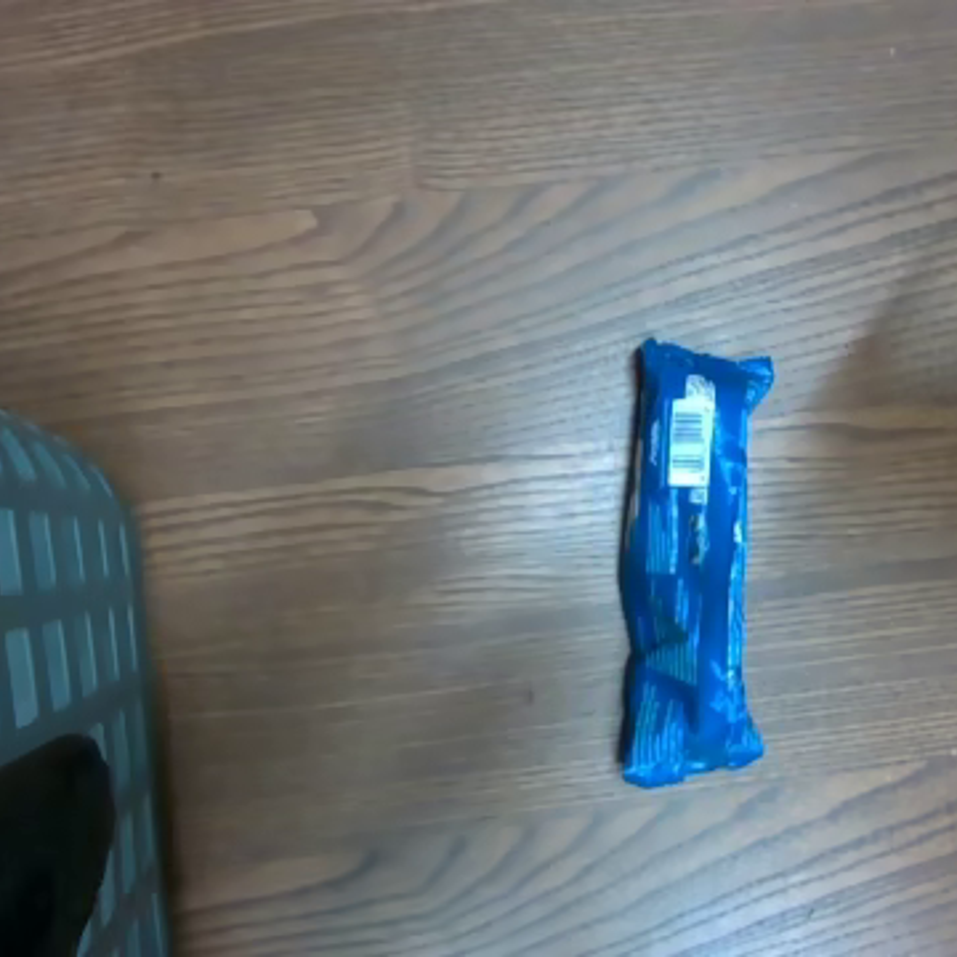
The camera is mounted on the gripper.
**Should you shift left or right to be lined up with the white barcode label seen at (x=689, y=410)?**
right

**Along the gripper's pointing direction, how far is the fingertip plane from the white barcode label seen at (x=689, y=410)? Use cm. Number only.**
27.5

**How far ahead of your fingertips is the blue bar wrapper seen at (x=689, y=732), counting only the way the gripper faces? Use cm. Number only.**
21.2

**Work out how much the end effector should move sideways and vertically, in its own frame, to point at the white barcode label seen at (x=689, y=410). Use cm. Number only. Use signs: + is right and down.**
5.8, 6.3

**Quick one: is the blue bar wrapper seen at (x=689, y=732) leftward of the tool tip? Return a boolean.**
False

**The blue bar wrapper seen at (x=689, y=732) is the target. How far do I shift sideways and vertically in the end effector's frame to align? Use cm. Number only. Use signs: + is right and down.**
5.8, 18.5

